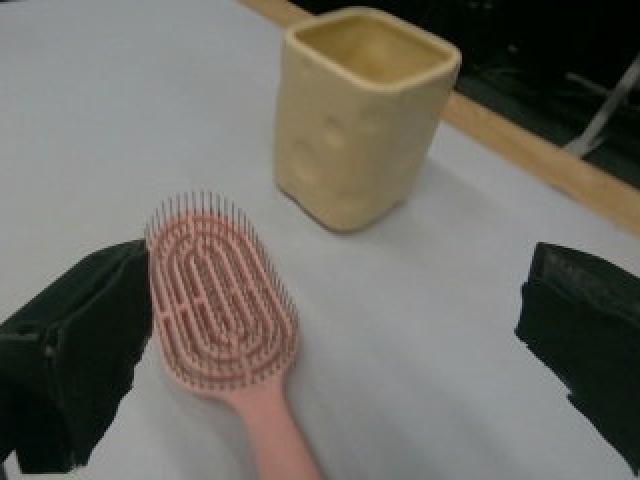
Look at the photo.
Question: Which one is closer to the lens, the spot at pixel column 113, row 321 or the spot at pixel column 585, row 73, in this image?
a) the spot at pixel column 113, row 321 b) the spot at pixel column 585, row 73
Answer: a

Question: Estimate, in the real 3D scene, the distance from the spot at pixel column 213, row 341 to the spot at pixel column 35, row 415.
a) 16.5 cm b) 5.5 cm c) 9.5 cm d) 3.2 cm
Answer: a

Question: Less than 62 cm from the camera: is that where the spot at pixel column 463, row 301 is?
a) No b) Yes
Answer: b

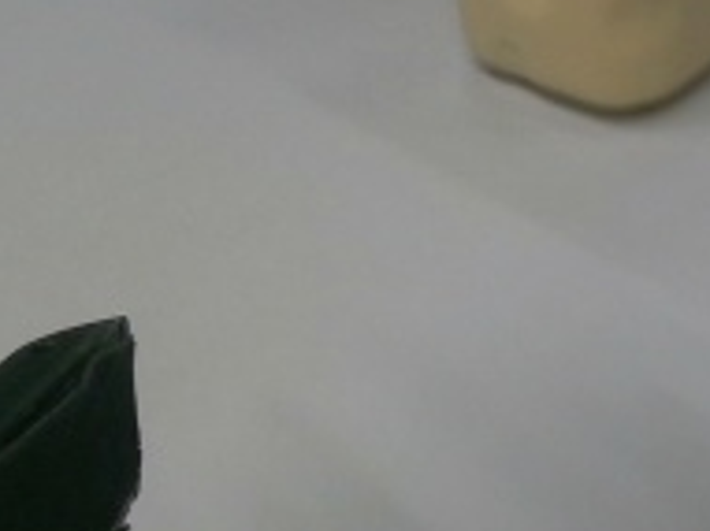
Question: Which one is closer to the lens, the spot at pixel column 213, row 83 or the spot at pixel column 548, row 410, in this image?
a) the spot at pixel column 213, row 83 b) the spot at pixel column 548, row 410
Answer: b

Question: Estimate, in the real 3D scene, the distance from the spot at pixel column 585, row 168 to the spot at pixel column 98, row 68.
a) 21.2 cm b) 11.1 cm
Answer: a

Question: Less than 10 cm from the camera: is that where the spot at pixel column 678, row 109 is?
a) Yes b) No
Answer: b

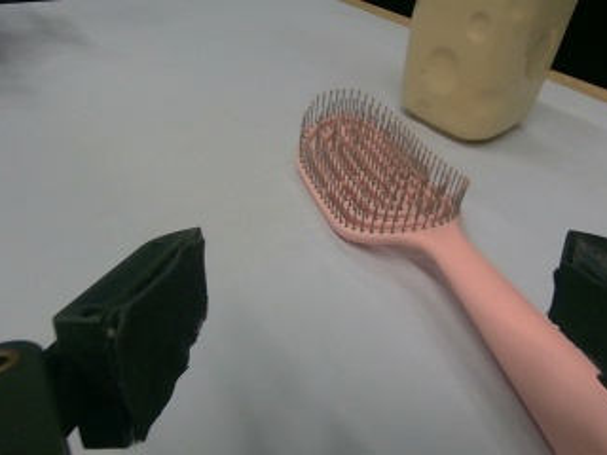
Question: Which one is closer to the lens, the spot at pixel column 437, row 203 or the spot at pixel column 59, row 82, in this image?
a) the spot at pixel column 437, row 203 b) the spot at pixel column 59, row 82
Answer: a

Question: Estimate, in the real 3D scene, the distance from the spot at pixel column 181, row 124 to the spot at pixel column 310, row 29.
a) 14.0 cm b) 45.1 cm c) 25.1 cm
Answer: c

Question: Less than 5 cm from the camera: is that where the spot at pixel column 156, row 387 is?
a) No b) Yes
Answer: a

